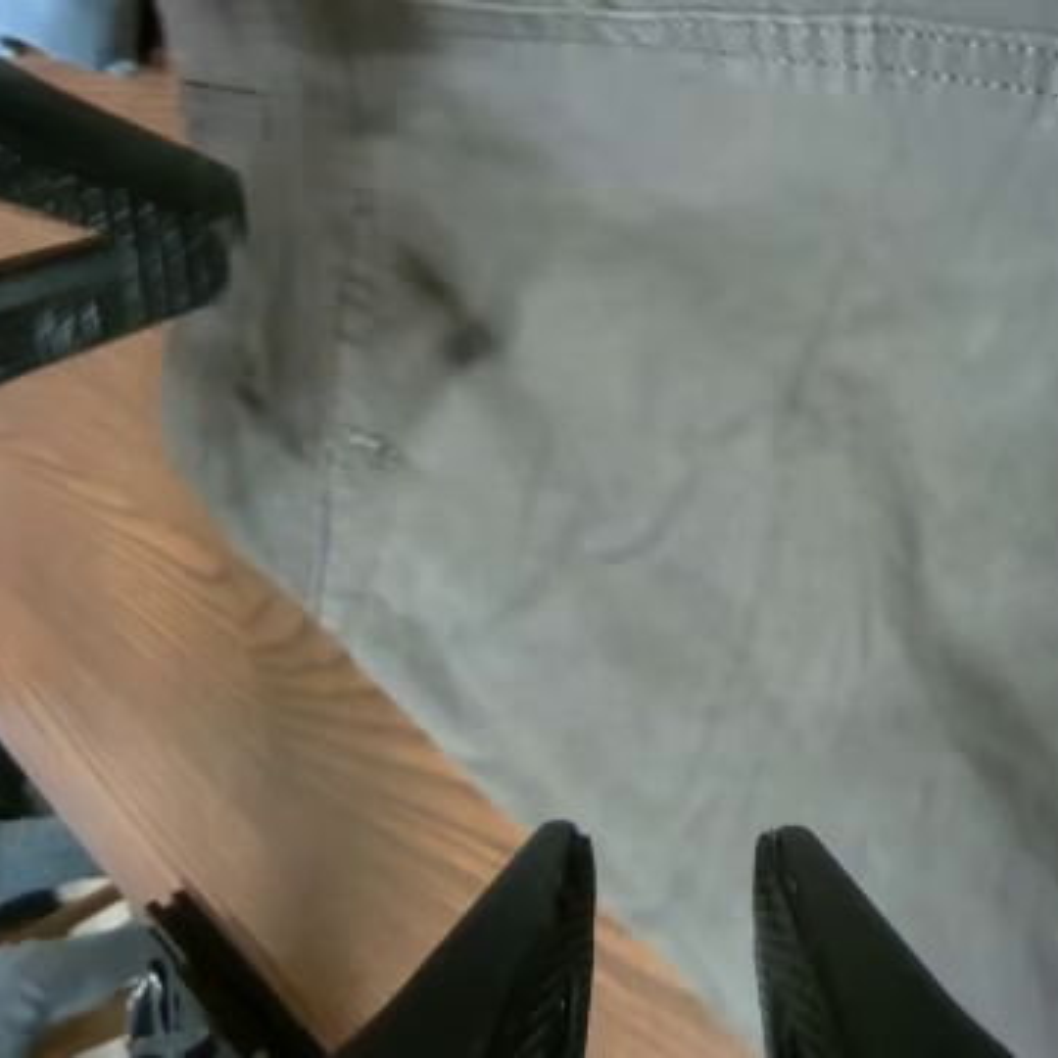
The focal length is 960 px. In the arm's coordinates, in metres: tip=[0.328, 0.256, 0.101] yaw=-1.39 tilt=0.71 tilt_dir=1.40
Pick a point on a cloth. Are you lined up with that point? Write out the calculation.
Cloth: at (897, 407)
Where the gripper would land, going straight down: (1037, 624)
Gap right in the image ≈ -0.031 m
Gap up in the image ≈ 0.038 m
Image right, in the arm's axes = (cos(yaw), sin(yaw)) = (cos(-1.39), sin(-1.39)) = (0.180, -0.984)
Image up, in the arm's axes = (-sin(yaw), cos(yaw)) = (0.984, 0.180)
Move = gap right * image right + gap up * image up = -0.031 * (0.180, -0.984) + 0.038 * (0.984, 0.180) = (0.032, 0.037) m
Goal = tip + move = (0.328, 0.256) + (0.032, 0.037) = (0.360, 0.293) m
Distance to move = sqrt(0.032^2 + 0.037^2) = 0.049 m
Lined up (within 0.02 m)? 0.049 >= 0.02, so no
